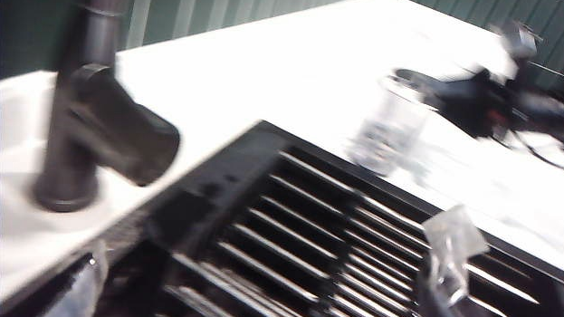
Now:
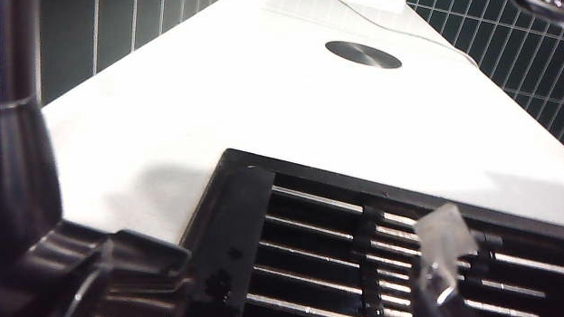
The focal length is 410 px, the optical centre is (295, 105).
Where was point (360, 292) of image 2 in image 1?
[331, 255]
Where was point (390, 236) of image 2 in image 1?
[368, 218]
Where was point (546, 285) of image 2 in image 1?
[501, 307]
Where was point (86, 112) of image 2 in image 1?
[167, 62]
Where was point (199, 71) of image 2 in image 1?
[268, 62]
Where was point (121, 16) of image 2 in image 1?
[211, 2]
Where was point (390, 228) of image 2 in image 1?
[370, 212]
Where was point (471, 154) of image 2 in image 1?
[484, 188]
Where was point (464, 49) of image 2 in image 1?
hidden
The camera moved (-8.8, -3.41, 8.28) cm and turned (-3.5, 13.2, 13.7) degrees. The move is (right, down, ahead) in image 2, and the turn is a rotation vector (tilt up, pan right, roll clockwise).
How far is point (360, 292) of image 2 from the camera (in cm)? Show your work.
Match in image 1: (331, 255)
Lens distortion: small
Without the rotation = (331, 255) rotated by (3.5, -13.2, -13.7) degrees = (268, 226)
Parallax in x = 268 - 360 = -92 px
Pixels from centre = 268 - 295 = -27 px
Depth = (focal length · move right - pixels from centre · move ahead) / parallax = (410 · (-8.8) - (-27) · 8.28) / (-92) = (-3608 - (-223.56)) / (-92) = -3384.44 / (-92) = 36.8 cm
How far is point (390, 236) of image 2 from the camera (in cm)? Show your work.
Match in image 1: (368, 218)
Lens distortion: small
Without the rotation = (368, 218) rotated by (3.5, -13.2, -13.7) degrees = (294, 181)
Parallax in x = 294 - 390 = -96 px
Pixels from centre = 294 - 295 = -1 px
Depth = (focal length · move right - pixels from centre · move ahead) / parallax = (410 · (-8.8) - (-1) · 8.28) / (-96) = (-3608 - (-8.28)) / (-96) = -3599.72 / (-96) = 37.5 cm
